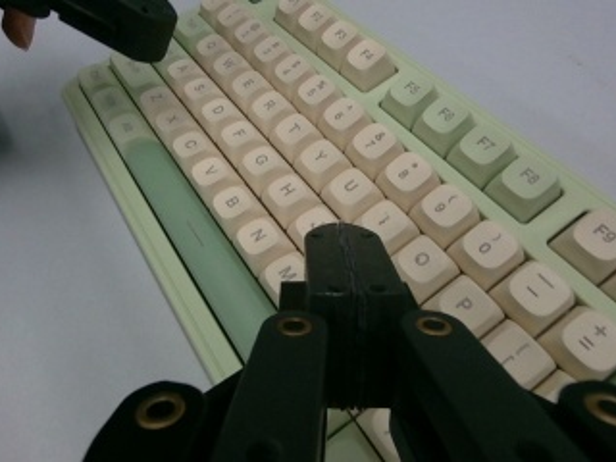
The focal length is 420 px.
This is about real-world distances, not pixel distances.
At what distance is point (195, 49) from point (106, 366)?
0.511 feet

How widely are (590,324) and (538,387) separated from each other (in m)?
0.023

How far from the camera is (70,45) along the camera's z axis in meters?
0.280

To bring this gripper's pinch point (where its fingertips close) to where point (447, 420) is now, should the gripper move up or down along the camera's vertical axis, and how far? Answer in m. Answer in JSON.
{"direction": "down", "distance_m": 0.017}

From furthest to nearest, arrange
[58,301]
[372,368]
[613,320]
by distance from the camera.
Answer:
[58,301] → [613,320] → [372,368]

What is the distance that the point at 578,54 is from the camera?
220 mm

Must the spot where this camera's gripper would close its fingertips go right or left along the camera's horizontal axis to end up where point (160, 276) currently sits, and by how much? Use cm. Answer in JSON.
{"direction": "left", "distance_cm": 6.2}

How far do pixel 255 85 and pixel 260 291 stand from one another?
0.098 m

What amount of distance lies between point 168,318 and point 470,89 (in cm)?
18.3

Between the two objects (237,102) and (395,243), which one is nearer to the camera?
(395,243)

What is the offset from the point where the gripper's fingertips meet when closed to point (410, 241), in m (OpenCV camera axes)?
(0.028, -0.003, 0.029)

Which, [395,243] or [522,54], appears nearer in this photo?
[395,243]

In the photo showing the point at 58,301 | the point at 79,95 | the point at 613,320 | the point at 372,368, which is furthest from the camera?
the point at 79,95

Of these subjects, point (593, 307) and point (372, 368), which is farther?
point (593, 307)

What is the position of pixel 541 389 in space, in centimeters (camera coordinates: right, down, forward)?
(6.4, 4.4, 11.5)

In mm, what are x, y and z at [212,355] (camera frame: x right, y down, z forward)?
(-31, 41, 137)

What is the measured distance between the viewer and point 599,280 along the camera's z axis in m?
0.128

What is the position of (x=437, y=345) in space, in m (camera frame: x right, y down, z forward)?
(0.019, 0.017, 0.063)

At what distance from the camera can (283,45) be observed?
196mm

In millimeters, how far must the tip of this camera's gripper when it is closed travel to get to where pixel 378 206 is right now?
43

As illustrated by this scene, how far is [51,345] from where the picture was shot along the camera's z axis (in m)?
0.168

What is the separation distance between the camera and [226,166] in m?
0.170

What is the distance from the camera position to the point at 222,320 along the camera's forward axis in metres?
0.139

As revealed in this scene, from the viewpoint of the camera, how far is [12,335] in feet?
0.566

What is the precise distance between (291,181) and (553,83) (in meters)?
0.151

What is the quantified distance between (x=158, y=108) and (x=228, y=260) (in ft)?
0.294

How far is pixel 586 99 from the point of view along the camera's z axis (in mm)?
204
